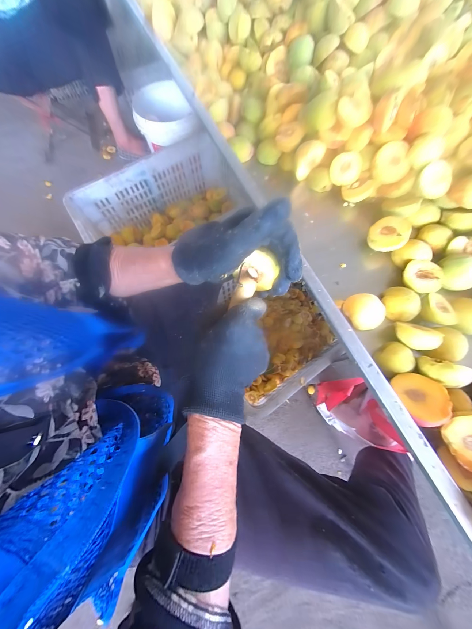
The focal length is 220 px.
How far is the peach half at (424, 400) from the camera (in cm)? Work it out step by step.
Edges: (403, 373), (439, 427)
Real size ≈ 9.1 cm
Size in the image = √((439 − 403)² + (427 − 373)²) = 65 px
Depth = focal length × real size ÷ size in the image = 220 × 9.1 ÷ 65 = 30.8 cm
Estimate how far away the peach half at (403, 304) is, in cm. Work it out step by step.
Edges: (381, 301), (421, 301)
Real size ≈ 6.5 cm
Size in the image = 421 − 381 = 40 px
Depth = focal length × real size ÷ size in the image = 220 × 6.5 ÷ 40 = 35.8 cm
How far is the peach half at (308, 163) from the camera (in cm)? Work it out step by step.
Edges: (325, 144), (295, 176)
Real size ≈ 9.0 cm
Size in the image = √((325 − 295)² + (176 − 144)²) = 44 px
Depth = focal length × real size ÷ size in the image = 220 × 9.0 ÷ 44 = 45.0 cm
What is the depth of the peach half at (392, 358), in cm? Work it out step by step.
Edges: (373, 358), (415, 358)
Real size ≈ 6.4 cm
Size in the image = 415 − 373 = 42 px
Depth = focal length × real size ÷ size in the image = 220 × 6.4 ÷ 42 = 33.5 cm
